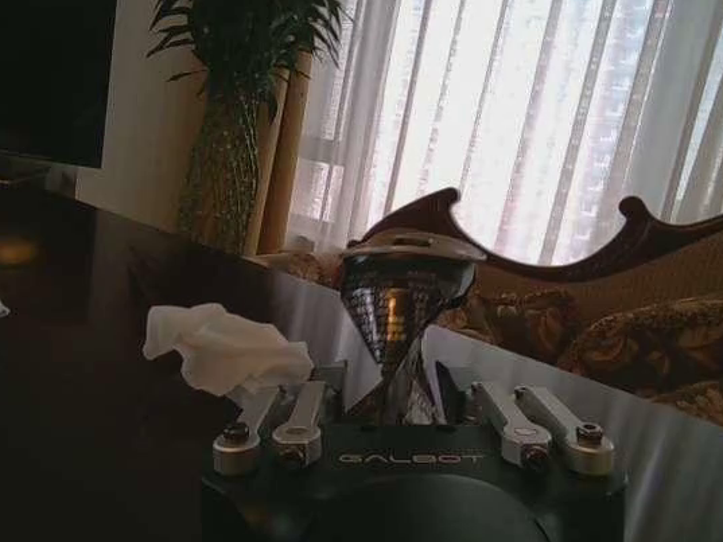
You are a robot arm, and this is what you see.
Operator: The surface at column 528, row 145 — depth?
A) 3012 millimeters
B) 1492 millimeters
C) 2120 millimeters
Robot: C
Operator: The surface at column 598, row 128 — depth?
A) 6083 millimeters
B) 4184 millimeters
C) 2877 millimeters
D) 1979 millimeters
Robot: D
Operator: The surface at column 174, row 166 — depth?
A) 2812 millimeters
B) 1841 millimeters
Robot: A
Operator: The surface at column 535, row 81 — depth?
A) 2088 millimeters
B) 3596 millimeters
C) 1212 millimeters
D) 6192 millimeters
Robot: A
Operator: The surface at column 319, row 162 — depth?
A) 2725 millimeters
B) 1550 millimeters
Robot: A
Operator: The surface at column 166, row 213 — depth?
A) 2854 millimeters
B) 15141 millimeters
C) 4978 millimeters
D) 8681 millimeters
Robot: A
